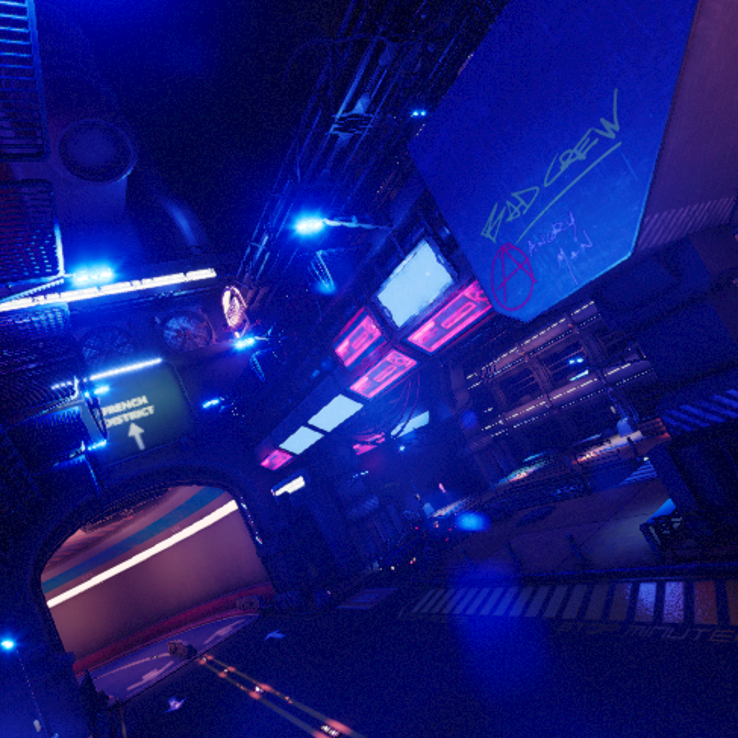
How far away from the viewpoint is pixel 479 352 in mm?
38287

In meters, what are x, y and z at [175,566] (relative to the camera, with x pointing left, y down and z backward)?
(19.31, 19.77, -48.53)

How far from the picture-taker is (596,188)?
10.3 meters

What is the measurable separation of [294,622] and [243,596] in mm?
16388

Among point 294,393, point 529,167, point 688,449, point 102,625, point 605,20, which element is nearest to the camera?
point 605,20

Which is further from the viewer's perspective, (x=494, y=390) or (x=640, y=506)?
(x=494, y=390)

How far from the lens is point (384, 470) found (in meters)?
39.4

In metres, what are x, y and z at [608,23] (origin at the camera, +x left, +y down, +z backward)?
(-4.58, -6.57, -9.34)

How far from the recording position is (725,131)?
10.9 meters

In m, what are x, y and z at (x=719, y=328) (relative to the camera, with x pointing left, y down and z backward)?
(-8.80, -1.01, -11.88)

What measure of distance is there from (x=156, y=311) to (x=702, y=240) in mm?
36053

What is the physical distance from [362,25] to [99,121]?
2100 cm

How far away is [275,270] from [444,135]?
24.2 meters

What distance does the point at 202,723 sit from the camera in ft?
61.3

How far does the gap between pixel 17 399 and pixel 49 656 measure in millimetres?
18142

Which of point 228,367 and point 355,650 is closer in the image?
point 355,650

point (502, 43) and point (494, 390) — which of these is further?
point (494, 390)

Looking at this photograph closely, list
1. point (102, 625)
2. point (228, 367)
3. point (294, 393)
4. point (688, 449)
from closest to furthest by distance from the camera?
point (688, 449) < point (294, 393) < point (228, 367) < point (102, 625)

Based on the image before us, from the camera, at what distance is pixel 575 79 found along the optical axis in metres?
10.1

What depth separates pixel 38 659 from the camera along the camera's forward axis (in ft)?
82.2

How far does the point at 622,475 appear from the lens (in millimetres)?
23725

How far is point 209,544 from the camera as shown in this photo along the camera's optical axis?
44.9 m

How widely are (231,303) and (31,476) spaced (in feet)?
61.0
